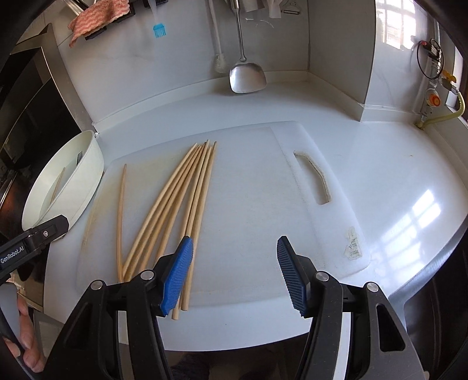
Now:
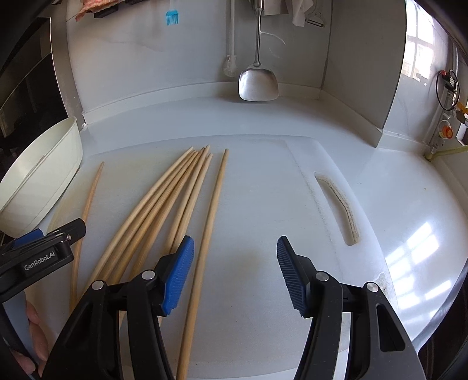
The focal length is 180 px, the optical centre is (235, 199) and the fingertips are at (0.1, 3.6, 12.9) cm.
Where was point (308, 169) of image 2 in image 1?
[289, 148]
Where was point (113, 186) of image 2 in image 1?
[139, 182]
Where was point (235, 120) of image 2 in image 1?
[230, 113]
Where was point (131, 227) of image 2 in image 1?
[153, 219]
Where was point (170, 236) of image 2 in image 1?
[183, 225]
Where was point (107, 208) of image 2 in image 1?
[136, 202]
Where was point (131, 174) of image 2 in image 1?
[151, 171]
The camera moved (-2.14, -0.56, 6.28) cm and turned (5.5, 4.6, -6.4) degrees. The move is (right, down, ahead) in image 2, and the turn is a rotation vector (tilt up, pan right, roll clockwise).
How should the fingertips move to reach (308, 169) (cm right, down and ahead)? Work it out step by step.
Same point in image 1: (289, 148)
Lens distortion: small
Without the rotation = (289, 148) rotated by (-5.5, -4.6, 6.4) degrees = (277, 172)
Disparity in x = 277 − 308 = -31 px
Pixels from centre = 277 − 235 = 42 px
Depth = (focal length × move right − pixels from centre × move ahead) ÷ disparity = (180 × (-2.14) − 42 × 6.28) ÷ (-31) = (-385.2 − 263.76) ÷ (-31) = -648.96 ÷ (-31) = 20.9 cm
Right of the camera ≈ 9.1 cm
Down from the camera ≈ -3.8 cm
From the fingertips = (right, down, depth) − fingertips = (9.1, -3.8, 20.9) − (0.1, 3.6, 12.9) = (9.0, -7.4, 8.0) cm
Between the fingers? no
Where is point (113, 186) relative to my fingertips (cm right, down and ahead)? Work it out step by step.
Same point in image 1: (139, 182)
Lens distortion: too large to triangulate
Depth ≈ 18.2 cm
Right of the camera ≈ -14.8 cm
Down from the camera ≈ -1.6 cm
From the fingertips = (right, down, depth) − fingertips = (-14.8, -1.6, 18.2) − (0.1, 3.6, 12.9) = (-14.9, -5.2, 5.3) cm
Between the fingers? no
